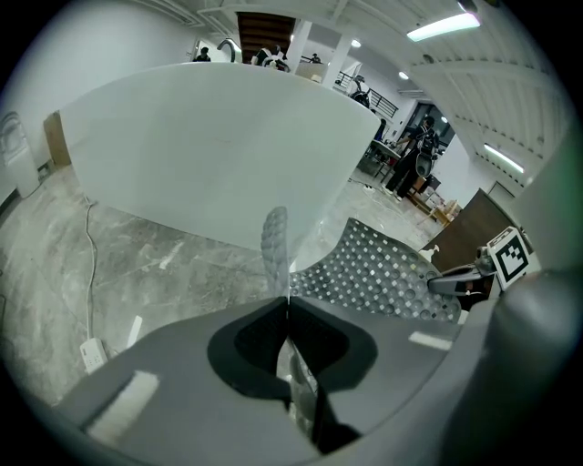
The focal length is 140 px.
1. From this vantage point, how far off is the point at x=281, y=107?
22.5 cm or so.
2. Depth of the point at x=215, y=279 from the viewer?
Approximately 42.6 cm.
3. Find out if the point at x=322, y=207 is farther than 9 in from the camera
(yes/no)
Yes.
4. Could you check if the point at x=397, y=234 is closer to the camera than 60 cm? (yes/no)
No.
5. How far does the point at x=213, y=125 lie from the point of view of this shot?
I'd estimate 24.4 cm.
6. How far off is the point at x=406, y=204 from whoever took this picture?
The depth is 261.6 cm.
